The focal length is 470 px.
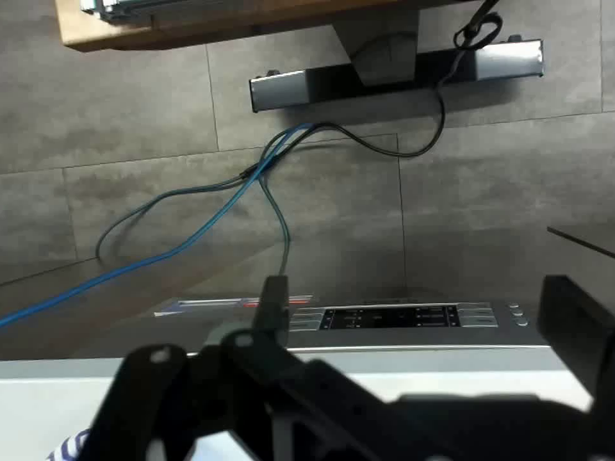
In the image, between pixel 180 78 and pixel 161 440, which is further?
pixel 180 78

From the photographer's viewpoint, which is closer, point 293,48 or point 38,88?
point 293,48

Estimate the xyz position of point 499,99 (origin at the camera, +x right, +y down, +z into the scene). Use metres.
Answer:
(0.446, -0.305, 1.075)

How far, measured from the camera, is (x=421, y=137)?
44.09 inches

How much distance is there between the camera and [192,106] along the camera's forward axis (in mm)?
1232

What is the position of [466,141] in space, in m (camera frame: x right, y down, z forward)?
(0.379, -0.211, 1.104)

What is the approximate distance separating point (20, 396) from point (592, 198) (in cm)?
114.0

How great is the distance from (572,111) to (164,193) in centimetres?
102.5

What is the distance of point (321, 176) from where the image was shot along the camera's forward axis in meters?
1.184

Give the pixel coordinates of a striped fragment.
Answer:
(69,447)

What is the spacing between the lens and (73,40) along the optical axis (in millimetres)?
444

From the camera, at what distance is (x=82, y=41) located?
1.455 feet

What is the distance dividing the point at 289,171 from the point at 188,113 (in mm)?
308

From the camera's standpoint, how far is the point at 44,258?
138.7 cm

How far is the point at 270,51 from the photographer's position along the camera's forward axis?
117.1 centimetres

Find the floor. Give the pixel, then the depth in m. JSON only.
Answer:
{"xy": [139, 116], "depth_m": 1.266}

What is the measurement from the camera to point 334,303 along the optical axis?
496 millimetres

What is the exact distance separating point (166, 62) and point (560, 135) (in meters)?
0.985
